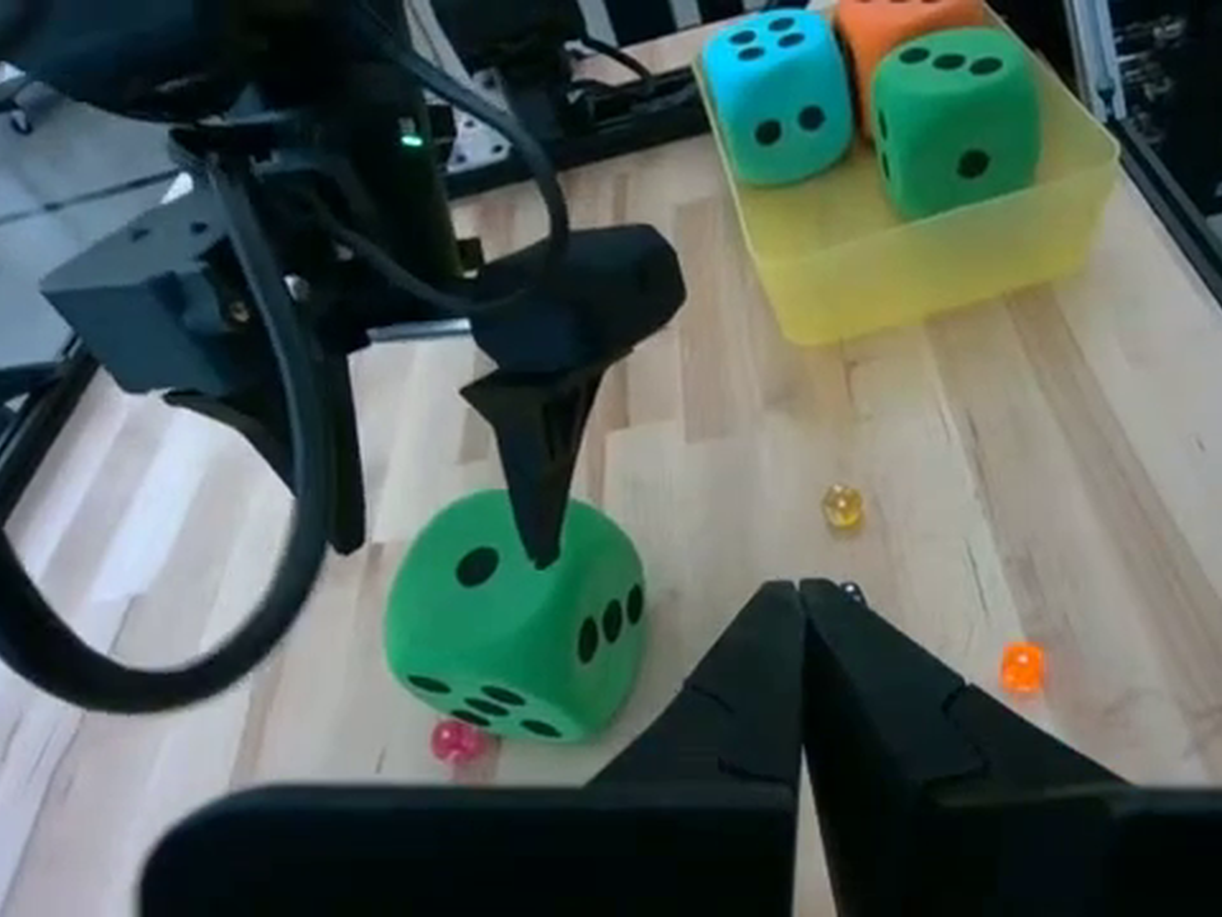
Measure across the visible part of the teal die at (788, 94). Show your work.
True size ≈ 8.6 cm
Endpoints: (715, 112), (848, 81)
Size in the image = √((848 - 715)² + (112 - 81)²) = 137 px
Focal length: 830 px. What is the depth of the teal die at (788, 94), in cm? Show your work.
Distance from the camera = focal length × true size / size in the image = 830 × 8.6 / 137 = 52.1 cm
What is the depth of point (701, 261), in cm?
52.4
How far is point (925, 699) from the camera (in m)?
0.07
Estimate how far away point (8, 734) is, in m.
0.41
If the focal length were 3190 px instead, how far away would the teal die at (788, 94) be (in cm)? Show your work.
Distance from the camera = focal length × true size / size in the image = 3190 × 8.6 / 137 = 200.2 cm
